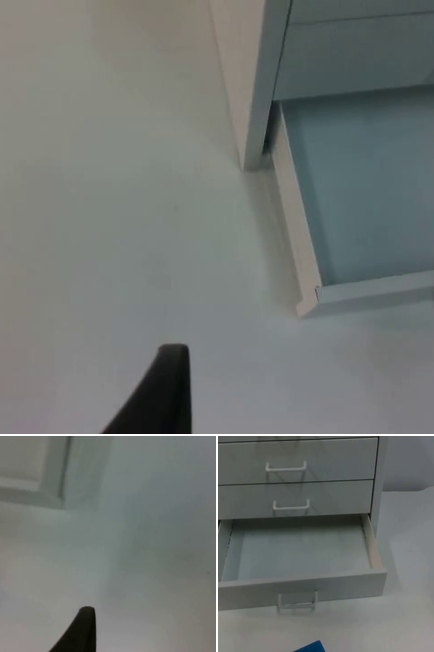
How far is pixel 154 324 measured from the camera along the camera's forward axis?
44.2cm

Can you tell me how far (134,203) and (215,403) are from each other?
18.4cm

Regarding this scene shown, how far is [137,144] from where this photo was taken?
0.52 m

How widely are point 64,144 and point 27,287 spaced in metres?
0.14

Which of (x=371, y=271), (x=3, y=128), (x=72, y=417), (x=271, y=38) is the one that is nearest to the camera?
(x=271, y=38)

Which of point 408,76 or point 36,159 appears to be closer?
point 408,76

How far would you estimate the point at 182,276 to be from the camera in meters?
0.46

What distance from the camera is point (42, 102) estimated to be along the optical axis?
0.54 meters

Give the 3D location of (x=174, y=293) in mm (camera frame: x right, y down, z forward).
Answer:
(-35, 63, 454)

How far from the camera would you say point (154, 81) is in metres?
0.55

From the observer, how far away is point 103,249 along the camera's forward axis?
46.9 cm

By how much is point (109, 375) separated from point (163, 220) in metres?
0.14

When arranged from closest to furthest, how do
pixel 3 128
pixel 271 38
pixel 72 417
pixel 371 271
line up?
pixel 271 38
pixel 72 417
pixel 371 271
pixel 3 128

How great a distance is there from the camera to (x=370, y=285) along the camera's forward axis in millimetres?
387

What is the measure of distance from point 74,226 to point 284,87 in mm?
212

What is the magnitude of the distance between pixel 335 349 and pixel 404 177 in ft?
0.55

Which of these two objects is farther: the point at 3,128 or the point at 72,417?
the point at 3,128

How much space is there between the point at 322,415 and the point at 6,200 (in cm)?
31.9

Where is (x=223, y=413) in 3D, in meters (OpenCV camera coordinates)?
(0.004, 0.147, 0.413)

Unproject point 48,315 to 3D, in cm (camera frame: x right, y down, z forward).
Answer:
(-13.5, 7.9, 44.2)

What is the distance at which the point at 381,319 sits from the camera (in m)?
0.45

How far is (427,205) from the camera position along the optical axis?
1.614 ft

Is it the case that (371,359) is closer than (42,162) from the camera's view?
Yes
